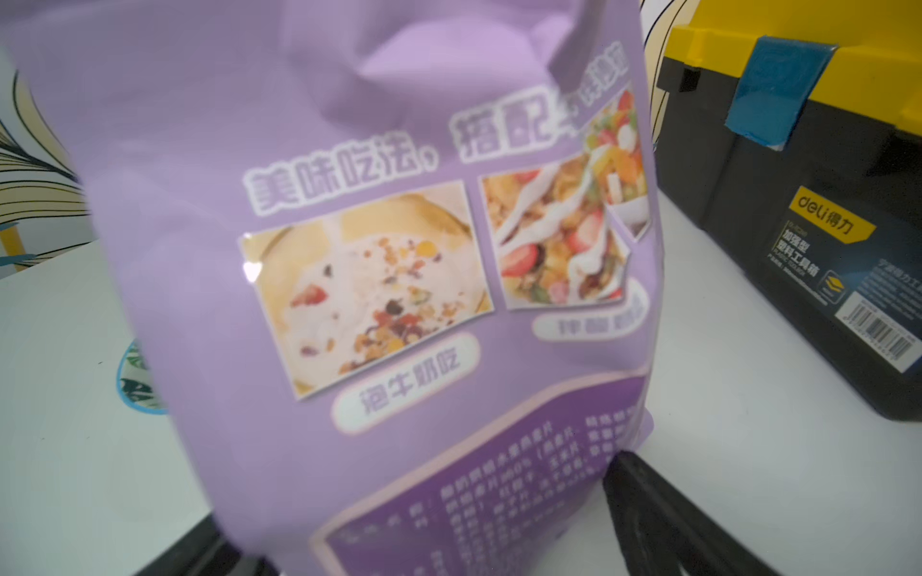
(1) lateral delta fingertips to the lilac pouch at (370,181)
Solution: Left 0.6 in
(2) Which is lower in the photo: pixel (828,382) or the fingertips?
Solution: The fingertips
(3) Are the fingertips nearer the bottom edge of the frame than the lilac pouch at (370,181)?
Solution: Yes
